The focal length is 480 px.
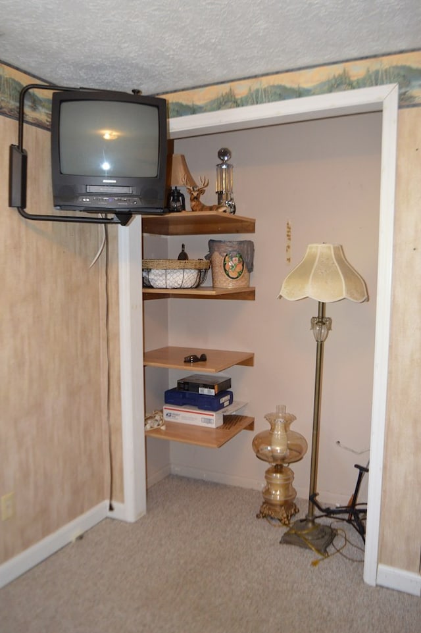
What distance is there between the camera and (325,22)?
5.55 feet

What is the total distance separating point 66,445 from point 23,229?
1.07 metres

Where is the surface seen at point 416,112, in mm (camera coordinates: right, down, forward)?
(816, -806, 1899)

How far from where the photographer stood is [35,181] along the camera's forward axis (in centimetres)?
214

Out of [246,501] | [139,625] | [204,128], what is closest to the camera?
[139,625]

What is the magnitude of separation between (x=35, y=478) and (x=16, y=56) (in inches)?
71.9

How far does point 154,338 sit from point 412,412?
1.61m

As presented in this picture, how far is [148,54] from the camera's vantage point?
6.36ft

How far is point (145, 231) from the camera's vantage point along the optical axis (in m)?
2.84

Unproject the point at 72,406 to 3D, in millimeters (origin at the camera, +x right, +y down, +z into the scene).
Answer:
(-694, 455, 2416)

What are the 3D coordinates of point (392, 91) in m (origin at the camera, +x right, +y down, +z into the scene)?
(0.73, -0.90, 1.92)

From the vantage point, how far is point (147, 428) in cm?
276

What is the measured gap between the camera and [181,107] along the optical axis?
2352 mm

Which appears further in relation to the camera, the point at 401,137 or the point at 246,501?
the point at 246,501

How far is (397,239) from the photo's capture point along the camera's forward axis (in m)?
1.97

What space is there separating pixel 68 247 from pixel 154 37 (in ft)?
3.34

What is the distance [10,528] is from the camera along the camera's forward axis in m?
2.10

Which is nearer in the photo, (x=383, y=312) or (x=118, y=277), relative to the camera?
(x=383, y=312)

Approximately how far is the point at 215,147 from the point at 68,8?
143cm

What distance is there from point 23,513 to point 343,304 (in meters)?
1.92

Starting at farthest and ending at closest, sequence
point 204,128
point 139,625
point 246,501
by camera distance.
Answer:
point 246,501 > point 204,128 > point 139,625

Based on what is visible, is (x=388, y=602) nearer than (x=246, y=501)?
Yes

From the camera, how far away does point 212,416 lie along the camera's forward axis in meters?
2.78
